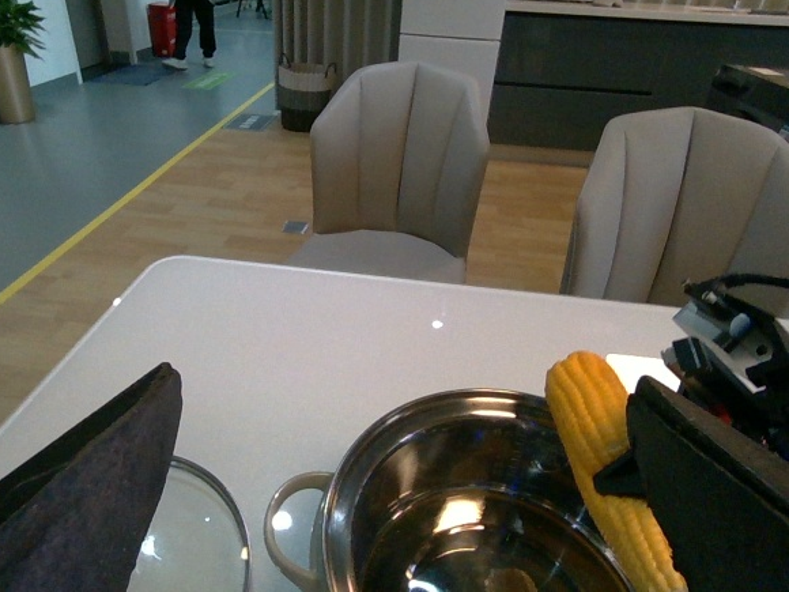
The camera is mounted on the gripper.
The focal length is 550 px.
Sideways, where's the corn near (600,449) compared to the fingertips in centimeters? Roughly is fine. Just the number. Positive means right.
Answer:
+13
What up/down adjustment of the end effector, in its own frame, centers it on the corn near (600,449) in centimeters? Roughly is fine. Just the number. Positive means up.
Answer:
-16
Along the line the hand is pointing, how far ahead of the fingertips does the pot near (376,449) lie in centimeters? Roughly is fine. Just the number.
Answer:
18
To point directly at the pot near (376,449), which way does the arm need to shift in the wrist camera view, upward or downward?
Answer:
down
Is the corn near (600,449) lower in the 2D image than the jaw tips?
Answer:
yes
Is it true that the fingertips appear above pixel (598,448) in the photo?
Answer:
yes
